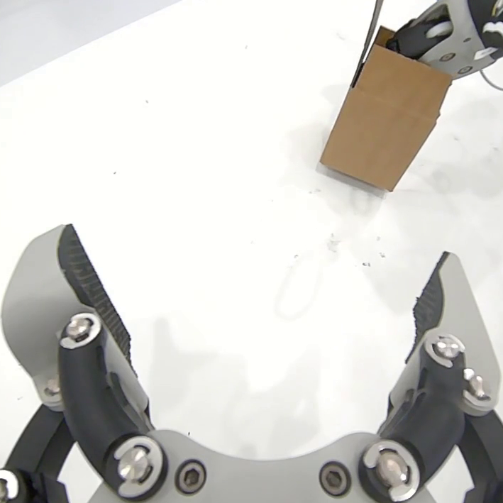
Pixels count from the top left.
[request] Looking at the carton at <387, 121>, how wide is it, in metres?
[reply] About 0.079 m, judging by the image.
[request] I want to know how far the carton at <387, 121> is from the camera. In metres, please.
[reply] Somewhere near 0.292 m.
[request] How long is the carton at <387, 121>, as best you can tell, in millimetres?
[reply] Roughly 114 mm at its longest.
